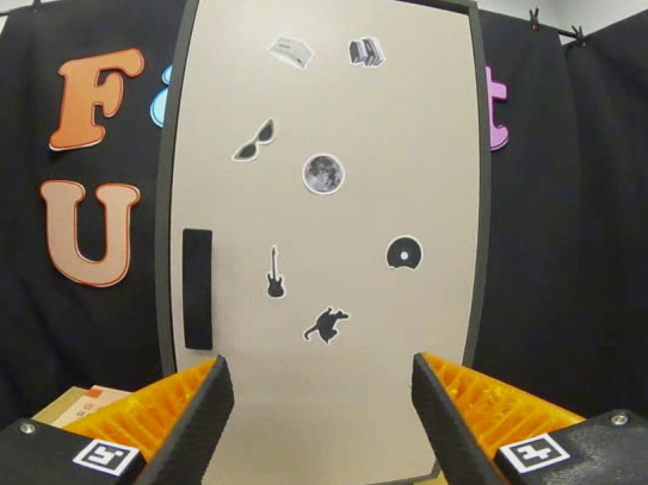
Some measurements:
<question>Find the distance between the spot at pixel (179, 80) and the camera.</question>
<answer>0.351 m</answer>
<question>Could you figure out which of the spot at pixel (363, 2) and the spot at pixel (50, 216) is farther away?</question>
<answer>the spot at pixel (50, 216)</answer>
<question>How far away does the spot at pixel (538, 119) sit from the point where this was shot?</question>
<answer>1.030 m</answer>
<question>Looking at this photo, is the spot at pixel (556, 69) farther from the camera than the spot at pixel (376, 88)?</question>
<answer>yep</answer>
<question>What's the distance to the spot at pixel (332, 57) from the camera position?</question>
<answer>0.372 m</answer>
